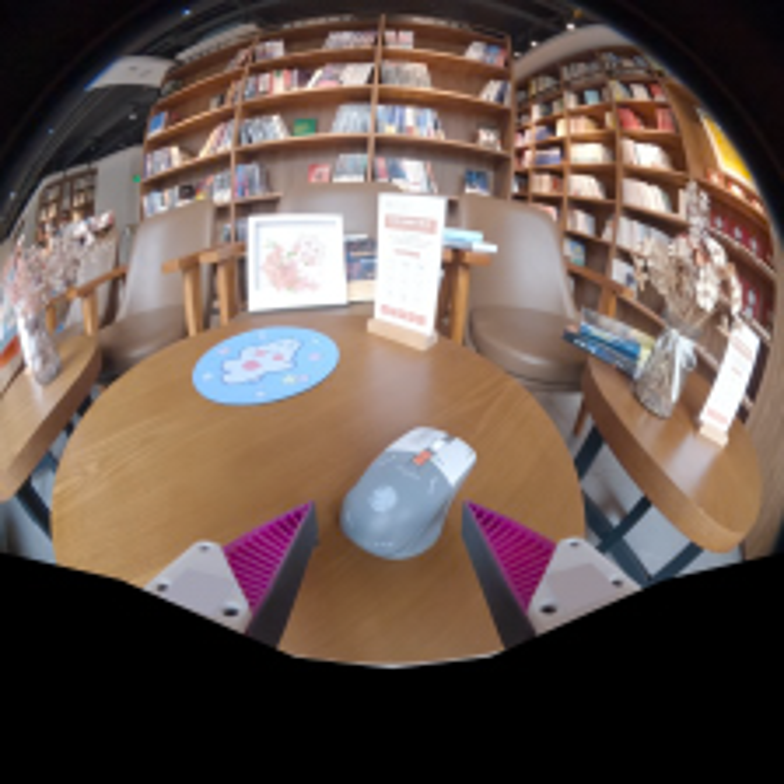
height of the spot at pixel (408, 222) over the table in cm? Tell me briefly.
Its height is 17.5 cm.
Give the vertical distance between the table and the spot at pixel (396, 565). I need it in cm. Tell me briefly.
It's 0.0 cm up.
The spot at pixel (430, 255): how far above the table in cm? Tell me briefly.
It's 13.3 cm up.
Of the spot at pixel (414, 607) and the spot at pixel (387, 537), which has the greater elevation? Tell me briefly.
It's the spot at pixel (387, 537).
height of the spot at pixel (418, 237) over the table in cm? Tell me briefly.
It's 15.6 cm up.
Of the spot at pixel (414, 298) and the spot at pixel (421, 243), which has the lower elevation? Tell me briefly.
The spot at pixel (414, 298) is lower.
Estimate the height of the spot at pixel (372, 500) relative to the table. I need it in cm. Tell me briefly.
It's 3.2 cm up.
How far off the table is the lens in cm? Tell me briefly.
It's 19.8 cm up.
